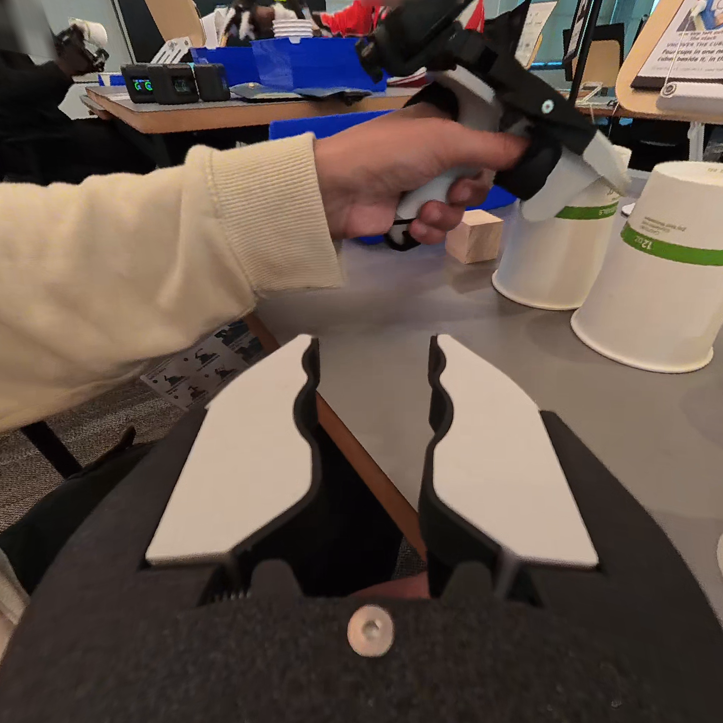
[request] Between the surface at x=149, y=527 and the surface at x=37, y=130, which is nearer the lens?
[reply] The surface at x=149, y=527
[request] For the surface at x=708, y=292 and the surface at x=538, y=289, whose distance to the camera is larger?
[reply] The surface at x=538, y=289
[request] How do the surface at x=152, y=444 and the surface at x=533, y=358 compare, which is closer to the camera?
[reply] The surface at x=533, y=358
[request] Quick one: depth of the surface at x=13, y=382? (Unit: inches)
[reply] 9.7 inches
